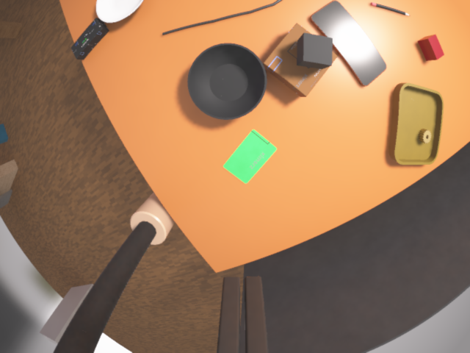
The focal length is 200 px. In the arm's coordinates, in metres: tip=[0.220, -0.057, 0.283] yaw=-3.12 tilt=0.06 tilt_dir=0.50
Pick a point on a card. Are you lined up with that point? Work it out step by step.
Card: pixel (250, 157)
Spot straight below the gripper: (248, 163)
Gap right in the image ≈ 0.003 m
Gap up in the image ≈ 0.011 m
Image right, in the arm's axes = (cos(yaw), sin(yaw)) = (cos(-3.12), sin(-3.12)) = (-1.000, -0.022)
Image up, in the arm's axes = (-sin(yaw), cos(yaw)) = (0.022, -1.000)
Move = gap right * image right + gap up * image up = 0.003 * (-1.000, -0.022) + 0.011 * (0.022, -1.000) = (-0.003, -0.011) m
New position = tip + move = (0.220, -0.057) + (-0.003, -0.011) = (0.217, -0.068) m
Distance to move = sqrt((-0.003)^2 + (-0.011)^2) = 0.011 m
Lined up (within 0.02 m)? 0.011 < 0.02, so yes
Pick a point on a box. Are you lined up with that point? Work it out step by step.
Box: pixel (288, 65)
Spot straight below the gripper: (248, 163)
Gap right in the image ≈ 0.062 m
Gap up in the image ≈ 0.162 m
Image right, in the arm's axes = (cos(yaw), sin(yaw)) = (cos(-3.12), sin(-3.12)) = (-1.000, -0.022)
Image up, in the arm's axes = (-sin(yaw), cos(yaw)) = (0.022, -1.000)
Move = gap right * image right + gap up * image up = 0.062 * (-1.000, -0.022) + 0.162 * (0.022, -1.000) = (-0.058, -0.163) m
New position = tip + move = (0.220, -0.057) + (-0.058, -0.163) = (0.162, -0.220) m
Distance to move = sqrt((-0.058)^2 + (-0.163)^2) = 0.173 m
Lined up (within 0.02 m)? 0.173 >= 0.02, so no
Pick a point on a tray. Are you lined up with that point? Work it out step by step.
Tray: pixel (413, 120)
Spot straight below the gripper: (248, 163)
Gap right in the image ≈ 0.344 m
Gap up in the image ≈ 0.100 m
Image right, in the arm's axes = (cos(yaw), sin(yaw)) = (cos(-3.12), sin(-3.12)) = (-1.000, -0.022)
Image up, in the arm's axes = (-sin(yaw), cos(yaw)) = (0.022, -1.000)
Move = gap right * image right + gap up * image up = 0.344 * (-1.000, -0.022) + 0.100 * (0.022, -1.000) = (-0.342, -0.108) m
New position = tip + move = (0.220, -0.057) + (-0.342, -0.108) = (-0.122, -0.165) m
Distance to move = sqrt((-0.342)^2 + (-0.108)^2) = 0.359 m
Lined up (within 0.02 m)? 0.359 >= 0.02, so no
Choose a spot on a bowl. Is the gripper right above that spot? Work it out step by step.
Bowl: pixel (227, 81)
Spot straight below the gripper: (248, 163)
Gap right in the image ≈ -0.032 m
Gap up in the image ≈ 0.141 m
Image right, in the arm's axes = (cos(yaw), sin(yaw)) = (cos(-3.12), sin(-3.12)) = (-1.000, -0.022)
Image up, in the arm's axes = (-sin(yaw), cos(yaw)) = (0.022, -1.000)
Move = gap right * image right + gap up * image up = -0.032 * (-1.000, -0.022) + 0.141 * (0.022, -1.000) = (0.035, -0.140) m
New position = tip + move = (0.220, -0.057) + (0.035, -0.140) = (0.255, -0.197) m
Distance to move = sqrt(0.035^2 + (-0.140)^2) = 0.144 m
Lined up (within 0.02 m)? 0.144 >= 0.02, so no
